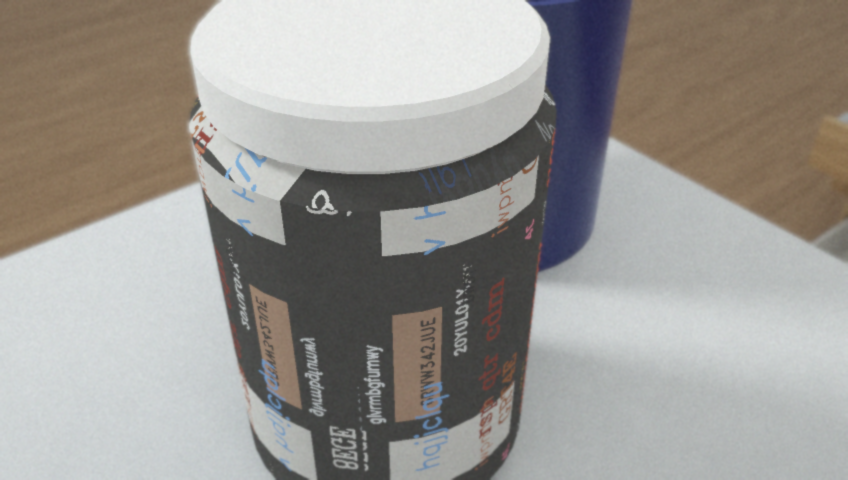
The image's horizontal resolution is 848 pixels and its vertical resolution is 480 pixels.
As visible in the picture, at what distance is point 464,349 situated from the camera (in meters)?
0.190

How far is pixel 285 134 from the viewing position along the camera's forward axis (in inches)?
6.05

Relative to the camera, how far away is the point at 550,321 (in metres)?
0.294

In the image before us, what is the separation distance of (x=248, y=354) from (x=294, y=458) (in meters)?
0.034

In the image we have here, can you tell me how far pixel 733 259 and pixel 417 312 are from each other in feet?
0.628

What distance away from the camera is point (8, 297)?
0.303 m

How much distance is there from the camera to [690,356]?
0.280m

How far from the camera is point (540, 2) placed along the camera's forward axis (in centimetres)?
24.6

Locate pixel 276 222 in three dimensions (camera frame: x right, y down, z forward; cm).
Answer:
(-3.0, -0.4, 16.4)

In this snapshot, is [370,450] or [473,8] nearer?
[473,8]

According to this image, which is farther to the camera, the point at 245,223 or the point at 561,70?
the point at 561,70

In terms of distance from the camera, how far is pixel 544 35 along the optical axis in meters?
0.175

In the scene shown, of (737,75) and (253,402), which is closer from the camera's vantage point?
(253,402)

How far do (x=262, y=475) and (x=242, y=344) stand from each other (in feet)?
0.190

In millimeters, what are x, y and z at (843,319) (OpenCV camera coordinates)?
(153, 29, 295)

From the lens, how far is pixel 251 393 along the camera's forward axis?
0.217m

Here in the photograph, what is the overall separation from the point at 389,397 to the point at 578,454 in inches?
3.33

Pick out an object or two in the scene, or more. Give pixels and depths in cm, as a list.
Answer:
- jar [376, 225]: 15.9 cm
